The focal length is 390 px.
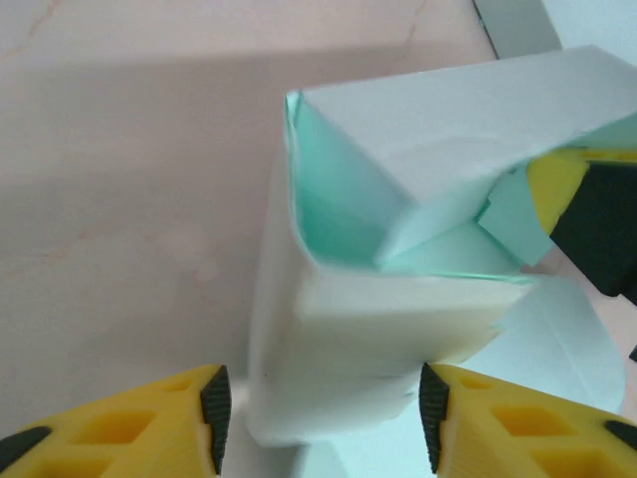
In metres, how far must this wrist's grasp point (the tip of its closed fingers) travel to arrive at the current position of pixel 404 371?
0.02

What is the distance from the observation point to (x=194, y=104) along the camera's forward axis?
0.17m

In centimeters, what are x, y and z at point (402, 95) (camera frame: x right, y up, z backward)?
(2.1, 3.6, -9.9)

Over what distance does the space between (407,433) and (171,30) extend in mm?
214

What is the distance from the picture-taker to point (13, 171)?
0.454 ft

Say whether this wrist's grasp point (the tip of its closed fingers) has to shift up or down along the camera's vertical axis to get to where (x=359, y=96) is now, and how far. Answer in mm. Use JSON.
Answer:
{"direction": "up", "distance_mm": 69}

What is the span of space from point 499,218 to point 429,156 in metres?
0.13

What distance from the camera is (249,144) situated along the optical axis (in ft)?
0.59

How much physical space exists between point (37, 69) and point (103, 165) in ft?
0.15

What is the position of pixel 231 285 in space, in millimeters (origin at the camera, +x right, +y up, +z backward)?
(-36, -19, -162)

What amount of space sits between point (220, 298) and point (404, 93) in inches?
4.14

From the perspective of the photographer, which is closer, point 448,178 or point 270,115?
point 448,178

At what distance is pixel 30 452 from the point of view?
57 mm

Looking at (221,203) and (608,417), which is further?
(221,203)

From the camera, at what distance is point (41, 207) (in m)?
0.14

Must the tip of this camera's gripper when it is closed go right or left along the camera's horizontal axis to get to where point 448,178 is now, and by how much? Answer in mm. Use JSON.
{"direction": "right", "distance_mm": 27}

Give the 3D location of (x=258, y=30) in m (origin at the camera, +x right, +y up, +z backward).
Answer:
(-0.031, 0.106, -0.197)

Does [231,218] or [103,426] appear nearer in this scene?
[103,426]

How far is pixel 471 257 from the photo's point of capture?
20.3 cm

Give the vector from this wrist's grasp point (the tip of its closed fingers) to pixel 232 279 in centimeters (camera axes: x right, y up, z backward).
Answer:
(-3.8, 1.8, -6.9)

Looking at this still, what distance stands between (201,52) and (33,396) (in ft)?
0.50

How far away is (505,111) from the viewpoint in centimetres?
10.8

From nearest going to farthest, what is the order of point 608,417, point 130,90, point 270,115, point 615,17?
1. point 608,417
2. point 130,90
3. point 270,115
4. point 615,17

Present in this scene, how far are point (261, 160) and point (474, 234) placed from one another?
0.12m

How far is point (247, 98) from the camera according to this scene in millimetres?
186

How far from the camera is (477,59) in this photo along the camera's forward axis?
26.9cm

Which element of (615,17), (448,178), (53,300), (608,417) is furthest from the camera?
(615,17)
